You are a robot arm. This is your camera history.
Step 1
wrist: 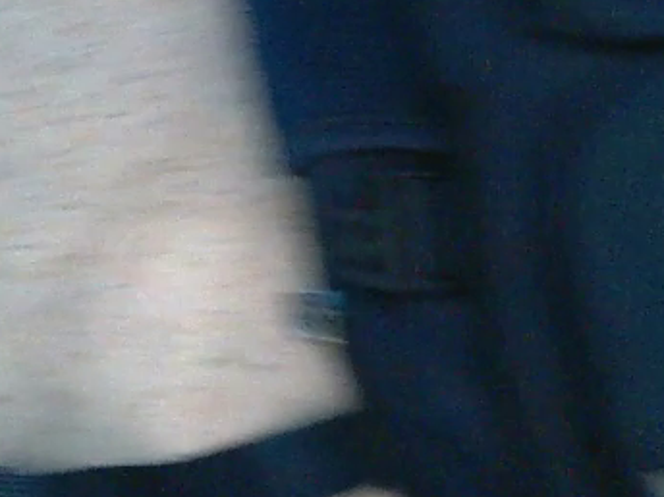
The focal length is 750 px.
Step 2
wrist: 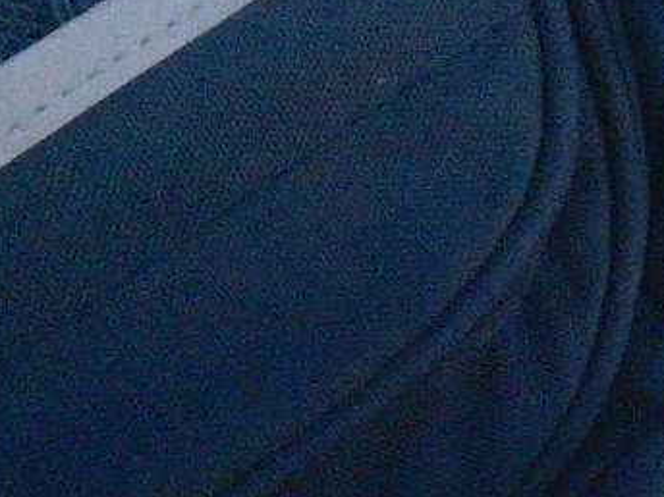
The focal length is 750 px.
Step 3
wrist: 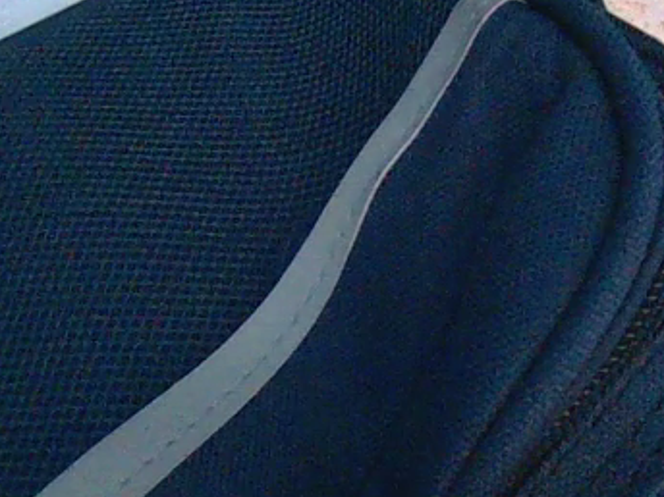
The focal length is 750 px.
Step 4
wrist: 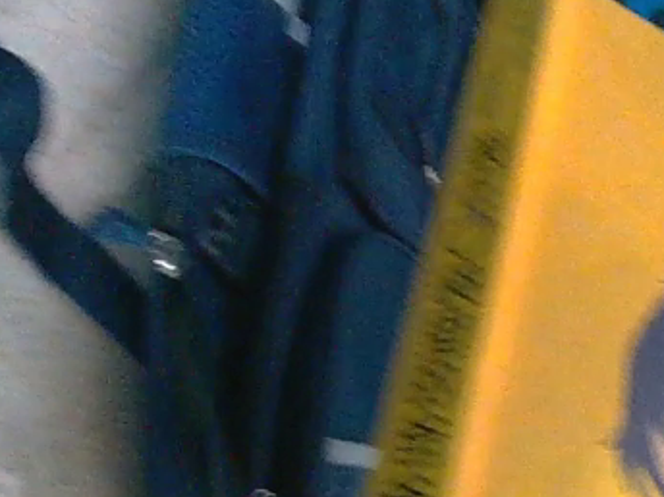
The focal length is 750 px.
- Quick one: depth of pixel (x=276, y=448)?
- ~0.290 meters
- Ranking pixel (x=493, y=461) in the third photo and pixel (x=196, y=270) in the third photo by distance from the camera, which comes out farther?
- pixel (x=196, y=270) in the third photo
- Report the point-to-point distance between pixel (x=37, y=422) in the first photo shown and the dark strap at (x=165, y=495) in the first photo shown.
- ~0.045 meters
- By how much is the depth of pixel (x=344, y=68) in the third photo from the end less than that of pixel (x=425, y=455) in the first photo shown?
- 0.064 meters
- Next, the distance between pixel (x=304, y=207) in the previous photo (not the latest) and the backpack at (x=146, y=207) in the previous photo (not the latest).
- ~0.025 meters
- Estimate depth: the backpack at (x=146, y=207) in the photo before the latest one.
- ~0.123 meters
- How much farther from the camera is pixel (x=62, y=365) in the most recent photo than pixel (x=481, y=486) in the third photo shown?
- 0.203 meters
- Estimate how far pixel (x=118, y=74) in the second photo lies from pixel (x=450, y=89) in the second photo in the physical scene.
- ~0.048 meters
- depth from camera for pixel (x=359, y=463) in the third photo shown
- ~0.105 meters
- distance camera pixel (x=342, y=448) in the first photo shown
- ~0.212 meters
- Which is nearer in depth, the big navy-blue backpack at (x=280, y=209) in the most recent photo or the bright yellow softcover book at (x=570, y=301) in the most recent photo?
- the bright yellow softcover book
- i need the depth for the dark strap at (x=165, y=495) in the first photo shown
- ~0.208 meters
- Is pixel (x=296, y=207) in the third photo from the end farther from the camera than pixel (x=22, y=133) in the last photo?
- no
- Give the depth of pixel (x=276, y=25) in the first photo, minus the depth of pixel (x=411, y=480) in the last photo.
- 0.096 meters
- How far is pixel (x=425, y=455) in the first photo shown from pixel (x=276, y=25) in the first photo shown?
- ~0.112 meters
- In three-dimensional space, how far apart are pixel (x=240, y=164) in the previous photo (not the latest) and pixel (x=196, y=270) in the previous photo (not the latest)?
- ~0.020 meters
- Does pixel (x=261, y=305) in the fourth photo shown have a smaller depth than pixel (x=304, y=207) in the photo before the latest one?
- no
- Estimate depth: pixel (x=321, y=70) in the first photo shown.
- ~0.186 meters
